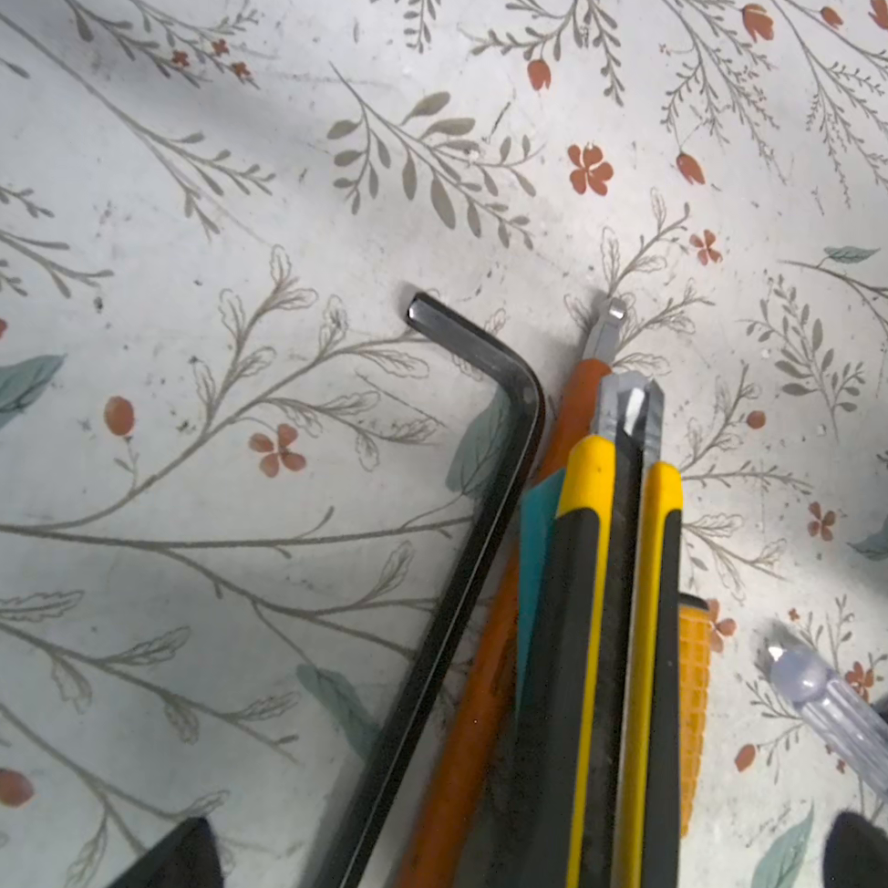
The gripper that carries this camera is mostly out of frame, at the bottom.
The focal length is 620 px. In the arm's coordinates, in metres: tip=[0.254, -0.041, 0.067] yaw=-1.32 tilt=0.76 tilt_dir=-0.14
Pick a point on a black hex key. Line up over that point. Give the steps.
Black hex key: pixel (458, 597)
Spot straight below the gripper: (434, 784)
Gap right in the image ~ 0.005 m
Gap up in the image ~ 0.040 m
Image right, in the arm's axes = (cos(yaw), sin(yaw)) = (cos(-1.32), sin(-1.32)) = (0.248, -0.969)
Image up, in the arm's axes = (-sin(yaw), cos(yaw)) = (0.969, 0.248)
Move = gap right * image right + gap up * image up = 0.005 * (0.248, -0.969) + 0.040 * (0.969, 0.248) = (0.040, 0.005) m
New position = tip + move = (0.254, -0.041) + (0.040, 0.005) = (0.294, -0.036) m
Distance to move = sqrt(0.040**2 + 0.005**2) = 0.040 m
Lined up to begin with (within 0.02 m)? 0.040 >= 0.02, so no
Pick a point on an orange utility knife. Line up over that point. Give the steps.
Orange utility knife: pixel (476, 711)
Spot straight below the gripper: (434, 784)
Gap right in the image ~ 0.010 m
Gap up in the image ~ 0.015 m
Image right, in the arm's axes = (cos(yaw), sin(yaw)) = (cos(-1.32), sin(-1.32)) = (0.248, -0.969)
Image up, in the arm's axes = (-sin(yaw), cos(yaw)) = (0.969, 0.248)
Move = gap right * image right + gap up * image up = 0.010 * (0.248, -0.969) + 0.015 * (0.969, 0.248) = (0.017, -0.006) m
New position = tip + move = (0.254, -0.041) + (0.017, -0.006) = (0.271, -0.047) m
Distance to move = sqrt(0.017**2 + (-0.006)**2) = 0.018 m
Lined up to begin with (within 0.02 m)? 0.018 < 0.02, so yes
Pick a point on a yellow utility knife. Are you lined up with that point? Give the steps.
Yellow utility knife: pixel (599, 663)
Spot straight below the gripper: (434, 784)
Gap right in the image ~ 0.028 m
Gap up in the image ~ 0.026 m
Image right, in the arm's axes = (cos(yaw), sin(yaw)) = (cos(-1.32), sin(-1.32)) = (0.248, -0.969)
Image up, in the arm's axes = (-sin(yaw), cos(yaw)) = (0.969, 0.248)
Move = gap right * image right + gap up * image up = 0.028 * (0.248, -0.969) + 0.026 * (0.969, 0.248) = (0.032, -0.021) m
New position = tip + move = (0.254, -0.041) + (0.032, -0.021) = (0.286, -0.062) m
Distance to move = sqrt(0.032**2 + (-0.021)**2) = 0.038 m
Lined up (within 0.02 m)? 0.038 >= 0.02, so no
